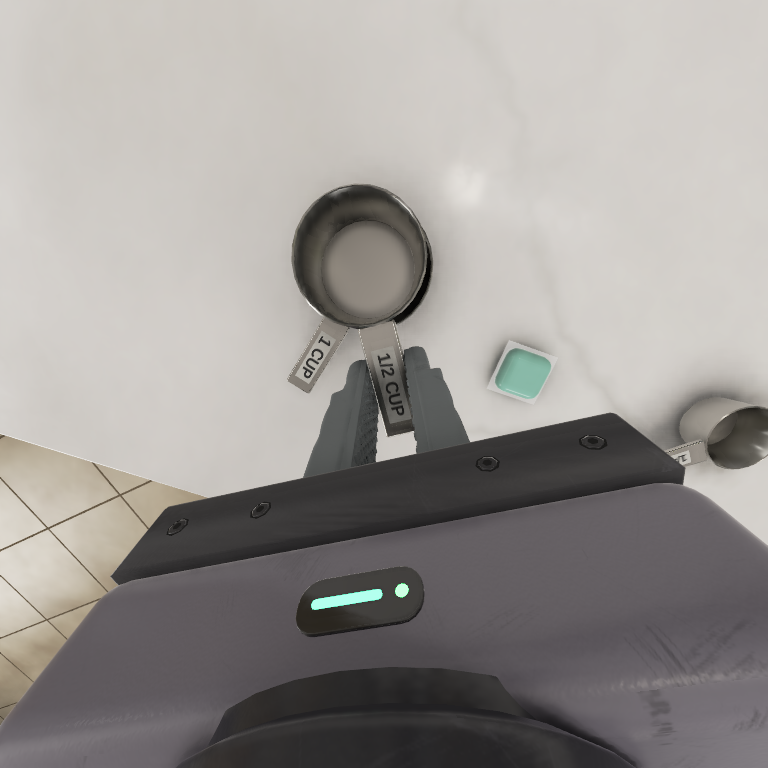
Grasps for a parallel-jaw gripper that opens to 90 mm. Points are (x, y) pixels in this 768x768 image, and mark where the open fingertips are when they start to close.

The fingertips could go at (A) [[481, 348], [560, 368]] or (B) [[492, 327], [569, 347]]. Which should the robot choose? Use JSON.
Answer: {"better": "A", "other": "slips"}

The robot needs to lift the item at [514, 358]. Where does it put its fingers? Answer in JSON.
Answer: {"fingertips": [[482, 359], [550, 379]]}

